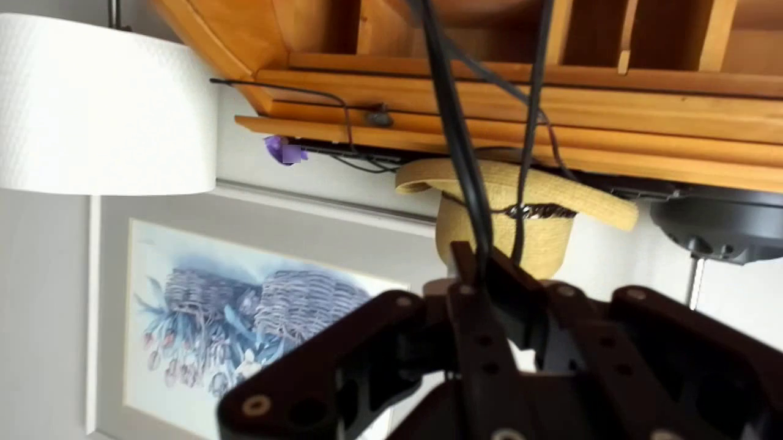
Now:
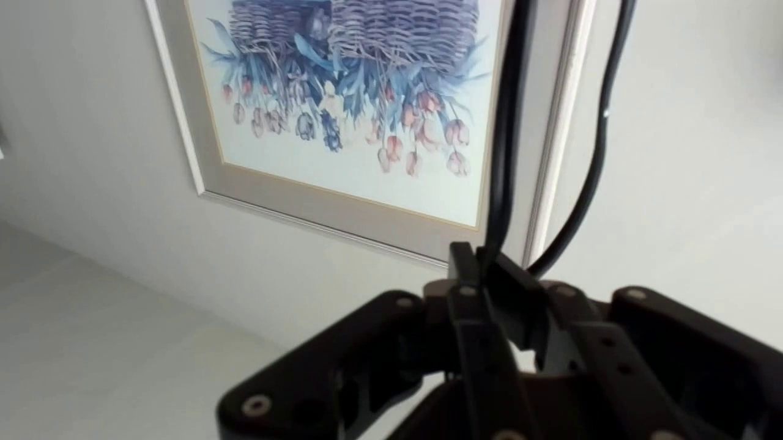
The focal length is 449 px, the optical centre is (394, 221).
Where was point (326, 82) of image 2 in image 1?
[247, 350]
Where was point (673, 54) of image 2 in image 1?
hidden
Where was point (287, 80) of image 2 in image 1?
[210, 341]
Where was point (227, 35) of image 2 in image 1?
[161, 292]
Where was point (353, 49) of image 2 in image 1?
[277, 328]
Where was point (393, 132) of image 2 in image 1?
hidden
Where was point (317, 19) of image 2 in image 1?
[247, 298]
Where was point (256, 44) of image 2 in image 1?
[187, 305]
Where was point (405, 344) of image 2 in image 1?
on the gripper
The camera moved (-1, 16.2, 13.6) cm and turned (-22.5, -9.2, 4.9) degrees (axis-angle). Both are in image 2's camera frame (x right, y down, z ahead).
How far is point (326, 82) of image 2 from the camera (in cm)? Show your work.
In image 1: (247, 350)
Lens distortion: small
Corrected for the turn = (247, 350) rotated by (22.5, 9.2, -4.9) degrees = (331, 177)
Disparity in y = 177 - 82 = 95 px
Pixels from centre = 177 - 221 = -44 px
Depth = (focal length · move down - pixels from centre · move ahead) / disparity = (449 · 16.2 - (-44) · 13.6) / 95 = (7273.8 - (-598.4)) / 95 = 7872.2 / 95 = 82.9 cm
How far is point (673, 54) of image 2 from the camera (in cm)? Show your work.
In image 1: hidden, so can't triangulate
Estimated depth ≈ 57.9 cm
